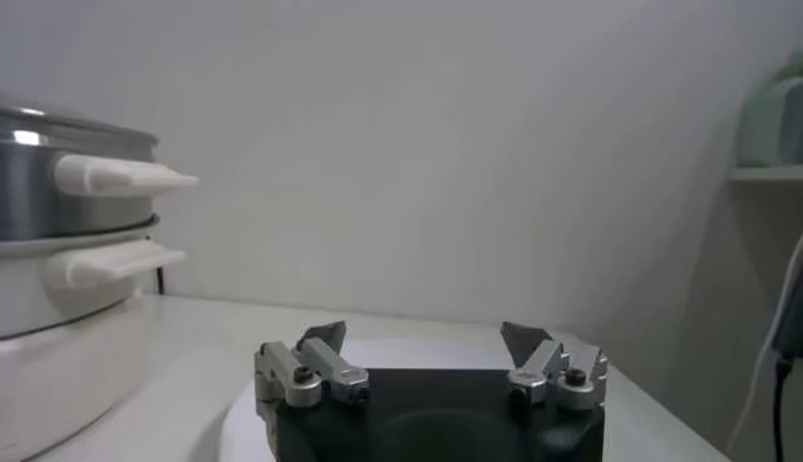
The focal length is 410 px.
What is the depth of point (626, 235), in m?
0.633
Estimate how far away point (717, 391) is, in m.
0.676
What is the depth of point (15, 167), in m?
0.230
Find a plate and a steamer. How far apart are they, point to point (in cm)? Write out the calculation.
Plate: at (414, 352), depth ≈ 46.4 cm
Steamer: at (63, 190), depth ≈ 25.0 cm
Gap in the image plane ≈ 27.2 cm
Depth gap = 46.4 - 25.0 = 21.4 cm
Total distance = √(gap in the image plane² + depth gap²) = √(27.2² + 21.4²) = 34.6 cm
